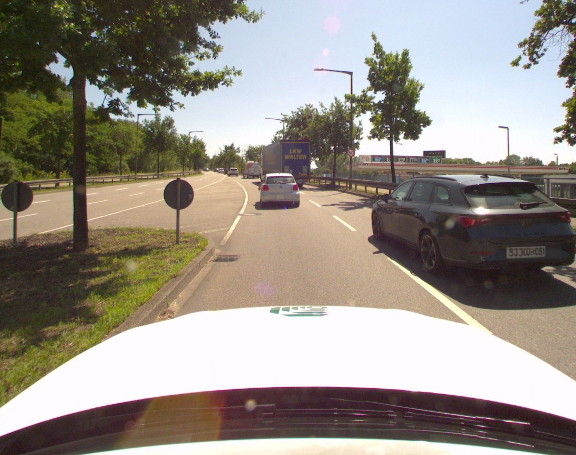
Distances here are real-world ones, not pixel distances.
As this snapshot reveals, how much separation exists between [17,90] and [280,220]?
7.23 meters

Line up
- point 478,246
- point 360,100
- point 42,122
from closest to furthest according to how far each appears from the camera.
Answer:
point 478,246 → point 360,100 → point 42,122

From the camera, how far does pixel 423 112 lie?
55.7ft

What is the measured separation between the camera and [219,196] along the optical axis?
843 inches

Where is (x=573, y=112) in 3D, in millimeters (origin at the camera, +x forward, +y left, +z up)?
(7830, -6641, 2627)

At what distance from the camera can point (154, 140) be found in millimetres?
49545

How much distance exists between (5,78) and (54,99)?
1.19m

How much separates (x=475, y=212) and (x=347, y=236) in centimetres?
422

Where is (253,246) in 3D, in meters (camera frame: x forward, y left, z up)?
(7.59, 0.71, -0.37)

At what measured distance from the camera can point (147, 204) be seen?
1702 cm

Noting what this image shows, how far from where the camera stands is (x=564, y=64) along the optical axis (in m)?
7.25

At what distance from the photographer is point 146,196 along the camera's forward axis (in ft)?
75.0

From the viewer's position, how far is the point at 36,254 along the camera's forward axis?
20.6 feet

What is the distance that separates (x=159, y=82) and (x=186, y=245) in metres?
3.11

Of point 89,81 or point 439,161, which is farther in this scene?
point 439,161

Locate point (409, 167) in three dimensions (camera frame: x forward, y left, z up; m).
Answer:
(48.91, -17.18, 8.39)

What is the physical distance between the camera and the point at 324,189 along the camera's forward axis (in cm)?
2690

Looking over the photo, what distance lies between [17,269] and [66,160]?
42532 millimetres

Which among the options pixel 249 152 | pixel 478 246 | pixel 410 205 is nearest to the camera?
pixel 478 246

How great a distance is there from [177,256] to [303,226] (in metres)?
4.70

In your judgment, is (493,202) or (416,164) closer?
(493,202)

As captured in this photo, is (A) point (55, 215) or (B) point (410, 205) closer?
(B) point (410, 205)

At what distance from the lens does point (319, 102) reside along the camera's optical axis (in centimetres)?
2950
